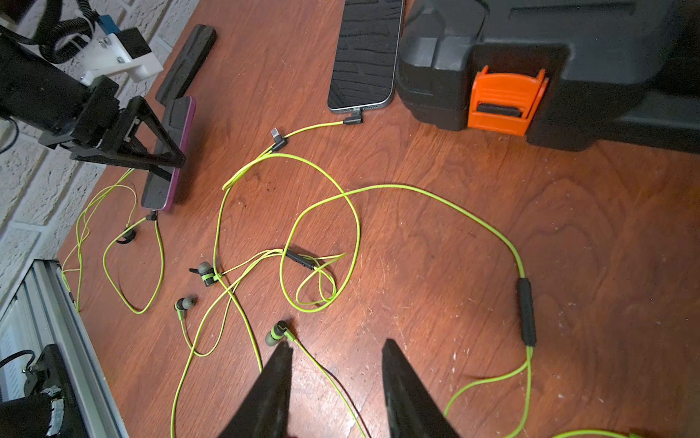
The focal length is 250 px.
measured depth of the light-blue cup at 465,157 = Not found.
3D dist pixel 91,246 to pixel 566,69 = 58.4 cm.
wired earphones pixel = 527,311
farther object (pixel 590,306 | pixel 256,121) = Pixel 256,121.
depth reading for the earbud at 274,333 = 20.7 cm.
